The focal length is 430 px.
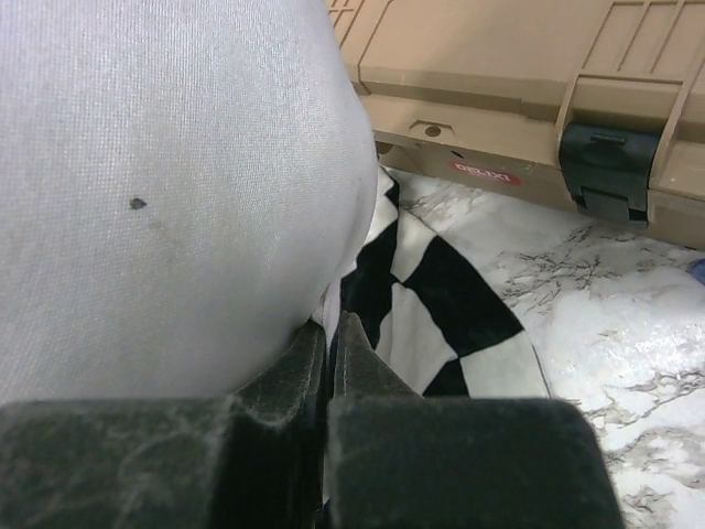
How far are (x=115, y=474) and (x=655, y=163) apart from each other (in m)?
0.278

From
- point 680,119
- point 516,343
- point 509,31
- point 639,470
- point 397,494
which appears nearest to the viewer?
point 397,494

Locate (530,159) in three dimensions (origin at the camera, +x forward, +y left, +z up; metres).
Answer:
(0.285, -0.116, 0.072)

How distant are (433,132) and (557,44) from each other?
106 mm

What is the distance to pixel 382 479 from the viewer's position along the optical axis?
0.030 metres

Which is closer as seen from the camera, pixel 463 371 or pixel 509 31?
pixel 509 31

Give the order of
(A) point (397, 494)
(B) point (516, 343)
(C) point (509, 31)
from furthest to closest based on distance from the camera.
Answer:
1. (B) point (516, 343)
2. (C) point (509, 31)
3. (A) point (397, 494)

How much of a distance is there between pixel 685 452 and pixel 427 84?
352 mm

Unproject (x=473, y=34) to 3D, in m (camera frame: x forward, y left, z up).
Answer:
(0.301, -0.082, 0.164)

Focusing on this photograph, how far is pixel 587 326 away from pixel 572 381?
0.053 m

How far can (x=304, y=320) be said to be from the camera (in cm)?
14.0

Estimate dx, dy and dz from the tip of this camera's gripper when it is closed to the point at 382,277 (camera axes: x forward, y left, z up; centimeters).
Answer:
(38.6, -3.9, 0.8)

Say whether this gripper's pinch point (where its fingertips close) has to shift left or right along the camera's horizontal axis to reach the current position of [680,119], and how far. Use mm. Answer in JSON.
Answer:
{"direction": "right", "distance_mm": 173}

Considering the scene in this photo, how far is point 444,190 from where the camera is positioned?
527 mm

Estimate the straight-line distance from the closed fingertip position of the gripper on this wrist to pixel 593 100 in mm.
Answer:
204

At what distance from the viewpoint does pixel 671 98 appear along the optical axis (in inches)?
8.68

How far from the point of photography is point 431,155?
448mm

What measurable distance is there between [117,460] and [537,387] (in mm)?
433

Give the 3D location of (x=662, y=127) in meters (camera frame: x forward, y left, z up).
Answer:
(0.225, -0.162, 0.074)

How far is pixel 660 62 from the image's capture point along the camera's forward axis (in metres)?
0.227

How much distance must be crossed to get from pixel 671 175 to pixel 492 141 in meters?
0.110

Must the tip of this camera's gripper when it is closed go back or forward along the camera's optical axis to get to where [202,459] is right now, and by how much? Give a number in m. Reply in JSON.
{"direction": "back", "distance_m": 0.118}

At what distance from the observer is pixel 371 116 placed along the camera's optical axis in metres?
0.372

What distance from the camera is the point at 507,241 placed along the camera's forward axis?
0.466 meters

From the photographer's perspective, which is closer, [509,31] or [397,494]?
[397,494]

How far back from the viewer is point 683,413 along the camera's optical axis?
0.346 m

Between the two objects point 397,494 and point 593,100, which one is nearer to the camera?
point 397,494
